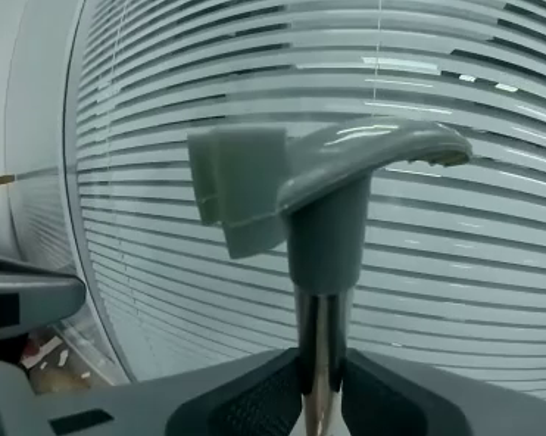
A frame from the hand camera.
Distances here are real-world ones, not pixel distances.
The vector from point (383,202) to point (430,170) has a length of 47 mm.
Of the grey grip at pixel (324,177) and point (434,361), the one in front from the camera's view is the grey grip at pixel (324,177).
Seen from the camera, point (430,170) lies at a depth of 148 mm.
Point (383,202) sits 170 mm from the camera.
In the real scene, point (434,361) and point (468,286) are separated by 101 mm, point to point.
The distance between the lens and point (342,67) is 163 mm.
